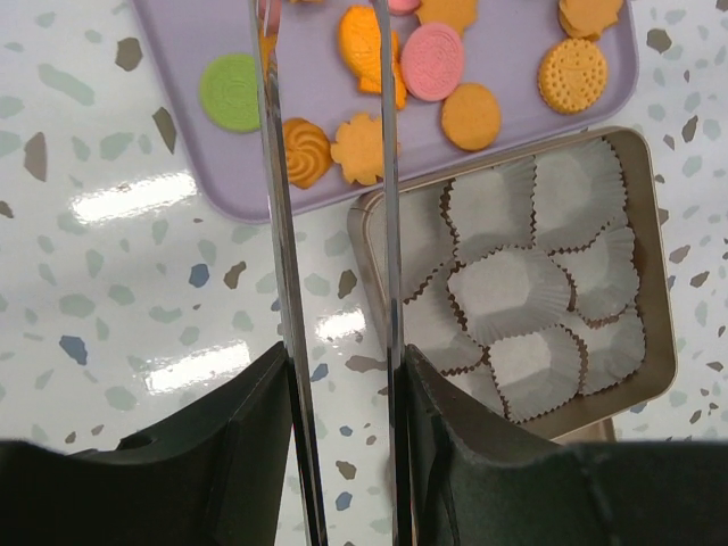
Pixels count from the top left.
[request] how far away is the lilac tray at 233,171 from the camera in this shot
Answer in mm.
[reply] Looks like 274 millimeters.
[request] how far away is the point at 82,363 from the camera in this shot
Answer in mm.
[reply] Looks like 278 millimeters.
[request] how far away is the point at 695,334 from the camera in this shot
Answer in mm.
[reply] Looks like 368 millimeters.
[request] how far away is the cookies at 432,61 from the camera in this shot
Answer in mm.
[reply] Looks like 271 millimeters.
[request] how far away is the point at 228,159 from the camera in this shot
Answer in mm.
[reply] Looks like 272 millimeters.
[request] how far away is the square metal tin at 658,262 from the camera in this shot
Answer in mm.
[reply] Looks like 287 millimeters.
